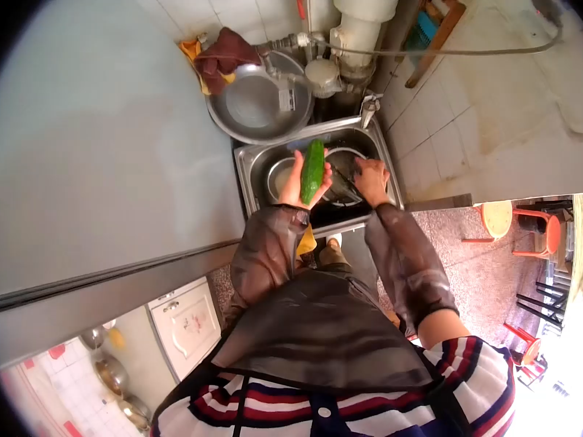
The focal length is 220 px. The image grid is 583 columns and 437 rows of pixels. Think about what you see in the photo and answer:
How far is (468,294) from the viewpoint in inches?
48.58

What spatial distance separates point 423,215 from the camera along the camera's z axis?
128.0 cm

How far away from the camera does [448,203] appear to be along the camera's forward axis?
1.291 feet

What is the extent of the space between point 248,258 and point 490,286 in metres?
1.915

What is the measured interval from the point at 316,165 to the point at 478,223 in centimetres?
155.9

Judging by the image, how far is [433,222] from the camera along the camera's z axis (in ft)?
4.150

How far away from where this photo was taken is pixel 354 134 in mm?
679

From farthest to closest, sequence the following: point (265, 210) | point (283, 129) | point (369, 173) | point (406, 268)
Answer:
point (283, 129) → point (369, 173) → point (265, 210) → point (406, 268)

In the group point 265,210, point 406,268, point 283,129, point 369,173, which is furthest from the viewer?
point 283,129

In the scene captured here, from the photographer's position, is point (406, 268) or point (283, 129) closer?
point (406, 268)

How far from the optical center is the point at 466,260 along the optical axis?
4.073 feet

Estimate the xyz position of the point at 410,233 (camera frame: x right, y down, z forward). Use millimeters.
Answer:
(231, 28, 393)

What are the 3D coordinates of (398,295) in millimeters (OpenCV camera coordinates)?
(184, 134, 342)

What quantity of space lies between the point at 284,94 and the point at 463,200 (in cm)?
66.6

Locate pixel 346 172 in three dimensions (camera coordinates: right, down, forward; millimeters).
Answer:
(190, -161, 754)

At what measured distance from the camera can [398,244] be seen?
379 mm

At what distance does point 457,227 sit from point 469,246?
0.641 feet

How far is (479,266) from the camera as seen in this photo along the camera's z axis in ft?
4.000

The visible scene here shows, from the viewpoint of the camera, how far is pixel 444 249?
4.152ft

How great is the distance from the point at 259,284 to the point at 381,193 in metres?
0.319

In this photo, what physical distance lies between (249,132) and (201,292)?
104.5 centimetres

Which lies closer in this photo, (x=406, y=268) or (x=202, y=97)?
(x=406, y=268)
